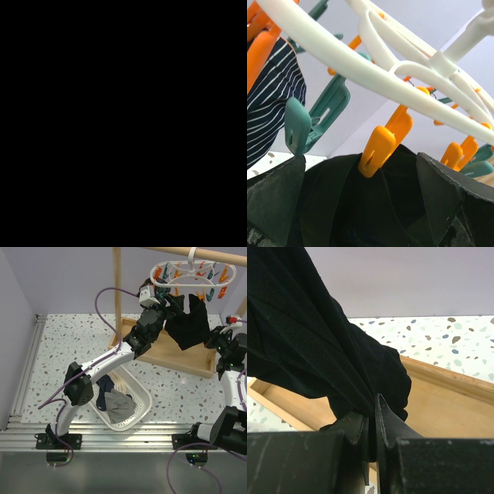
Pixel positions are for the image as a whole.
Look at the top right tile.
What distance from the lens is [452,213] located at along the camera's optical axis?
0.087m

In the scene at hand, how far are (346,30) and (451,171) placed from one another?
407 millimetres

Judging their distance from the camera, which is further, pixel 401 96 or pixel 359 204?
pixel 359 204

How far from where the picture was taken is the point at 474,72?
20.95 inches

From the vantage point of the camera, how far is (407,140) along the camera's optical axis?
1.984 ft

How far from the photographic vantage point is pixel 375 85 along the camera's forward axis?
106 mm

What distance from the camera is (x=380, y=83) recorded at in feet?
0.346

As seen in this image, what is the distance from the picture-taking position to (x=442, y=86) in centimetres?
17.4

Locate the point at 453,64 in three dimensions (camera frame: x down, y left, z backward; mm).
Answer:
(-50, -71, -170)

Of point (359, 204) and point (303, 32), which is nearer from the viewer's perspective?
point (303, 32)

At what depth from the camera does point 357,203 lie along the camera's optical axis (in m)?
0.150

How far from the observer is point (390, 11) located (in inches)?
17.28

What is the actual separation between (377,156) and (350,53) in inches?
2.56

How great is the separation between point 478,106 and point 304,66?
1.241ft

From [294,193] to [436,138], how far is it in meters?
0.486

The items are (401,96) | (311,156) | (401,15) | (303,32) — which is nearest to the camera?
(303,32)

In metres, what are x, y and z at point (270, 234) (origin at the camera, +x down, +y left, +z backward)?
(0.053, 0.048, -0.095)
